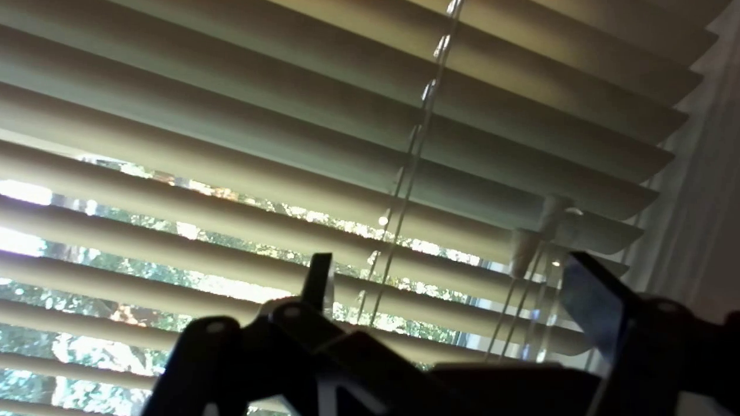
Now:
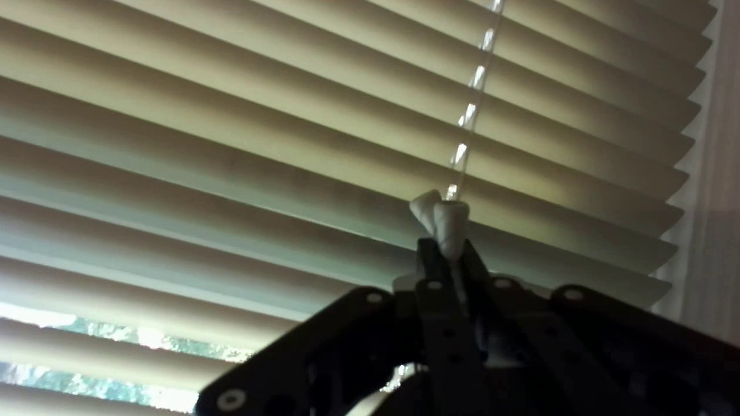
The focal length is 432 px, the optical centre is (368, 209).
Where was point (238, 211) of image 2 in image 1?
[215, 48]
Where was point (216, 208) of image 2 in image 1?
[193, 42]
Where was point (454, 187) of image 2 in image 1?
[447, 35]
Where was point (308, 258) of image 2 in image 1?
[289, 101]
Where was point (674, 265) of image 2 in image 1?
[678, 134]
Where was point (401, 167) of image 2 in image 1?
[390, 10]
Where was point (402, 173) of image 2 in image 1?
[390, 16]
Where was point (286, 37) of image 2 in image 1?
out of view
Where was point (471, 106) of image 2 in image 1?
out of view
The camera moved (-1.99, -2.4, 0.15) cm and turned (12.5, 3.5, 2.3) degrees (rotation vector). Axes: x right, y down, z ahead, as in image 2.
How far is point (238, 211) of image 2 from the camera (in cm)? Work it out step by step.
Match in image 1: (215, 48)
Lens distortion: small
Corrected for the turn = (215, 48) rotated by (-12.5, -3.5, -2.3) degrees = (189, 153)
Parallax in y = 153 - 211 = -58 px
Pixels from centre = 153 - 209 = -56 px
Depth = (focal length * move down - pixels from centre * move ahead) / parallax = (432 * (-2.4) - (-56) * 0.15) / (-58) = (-1036.8 - (-8.4)) / (-58) = -1028.4 / (-58) = 17.7 cm
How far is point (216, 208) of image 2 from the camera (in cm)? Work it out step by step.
Match in image 1: (193, 42)
Lens distortion: small
Corrected for the turn = (193, 42) rotated by (-12.5, -3.5, -2.3) degrees = (168, 148)
Parallax in y = 148 - 208 = -60 px
Pixels from centre = 148 - 209 = -61 px
Depth = (focal length * move down - pixels from centre * move ahead) / parallax = (432 * (-2.4) - (-61) * 0.15) / (-60) = (-1036.8 - (-9.15)) / (-60) = -1027.65 / (-60) = 17.1 cm
